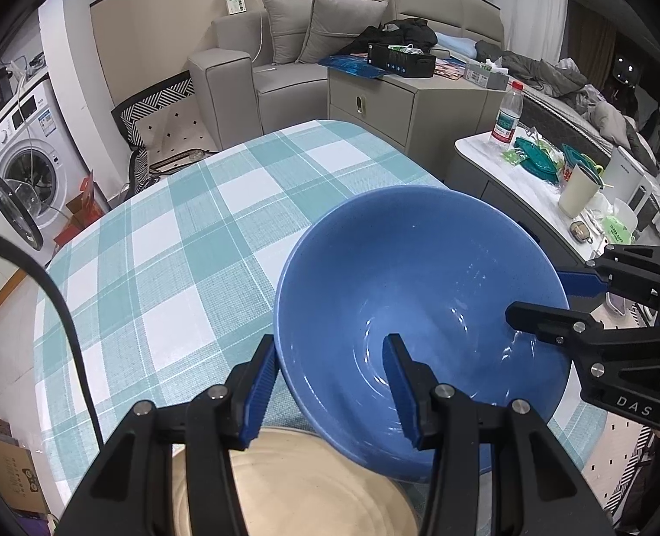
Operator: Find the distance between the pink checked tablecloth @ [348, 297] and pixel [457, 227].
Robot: not in the image
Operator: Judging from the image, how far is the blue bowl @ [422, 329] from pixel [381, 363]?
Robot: 4.3 cm
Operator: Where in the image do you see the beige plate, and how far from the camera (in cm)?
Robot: [301, 495], 14.5 cm
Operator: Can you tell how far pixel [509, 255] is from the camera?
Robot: 15.4 cm
